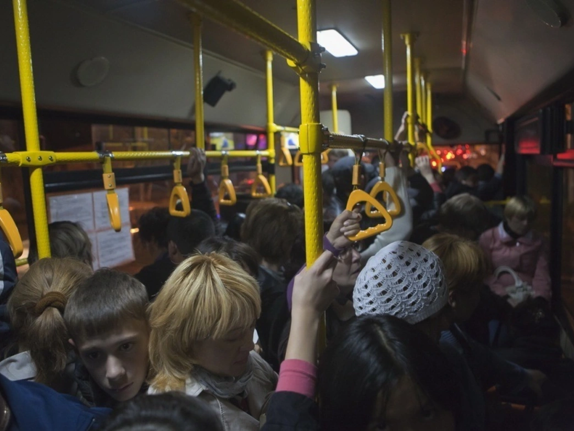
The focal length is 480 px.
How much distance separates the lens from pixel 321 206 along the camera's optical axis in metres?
1.20

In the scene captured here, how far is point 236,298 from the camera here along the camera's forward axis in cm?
119

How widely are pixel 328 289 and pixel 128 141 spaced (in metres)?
2.63

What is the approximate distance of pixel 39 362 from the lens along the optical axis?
128 cm

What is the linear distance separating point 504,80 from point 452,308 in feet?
9.79

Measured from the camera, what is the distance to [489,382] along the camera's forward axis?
6.15 ft

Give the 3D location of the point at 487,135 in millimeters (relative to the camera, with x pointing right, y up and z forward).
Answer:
(3415, 1366, 8216)

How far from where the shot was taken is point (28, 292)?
1.33 m

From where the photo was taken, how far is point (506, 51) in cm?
309

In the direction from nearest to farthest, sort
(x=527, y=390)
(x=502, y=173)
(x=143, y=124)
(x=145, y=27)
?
1. (x=527, y=390)
2. (x=145, y=27)
3. (x=143, y=124)
4. (x=502, y=173)

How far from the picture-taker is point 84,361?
4.09ft

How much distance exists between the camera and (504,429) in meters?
2.04

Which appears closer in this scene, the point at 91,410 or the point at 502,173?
the point at 91,410

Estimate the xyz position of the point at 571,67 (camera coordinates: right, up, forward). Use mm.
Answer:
(1447, 750, 2471)

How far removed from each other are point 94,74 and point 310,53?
1906 millimetres

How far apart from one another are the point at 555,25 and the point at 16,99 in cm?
246

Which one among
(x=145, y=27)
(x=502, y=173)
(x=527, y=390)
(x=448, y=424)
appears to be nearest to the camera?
(x=448, y=424)

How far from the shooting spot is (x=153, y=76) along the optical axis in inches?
121

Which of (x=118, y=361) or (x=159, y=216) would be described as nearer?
(x=118, y=361)

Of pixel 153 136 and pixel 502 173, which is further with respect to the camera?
pixel 502 173

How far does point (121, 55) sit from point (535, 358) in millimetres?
2706

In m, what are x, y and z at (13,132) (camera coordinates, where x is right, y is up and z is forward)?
(-1.40, 0.42, 2.40)

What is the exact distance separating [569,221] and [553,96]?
84 centimetres
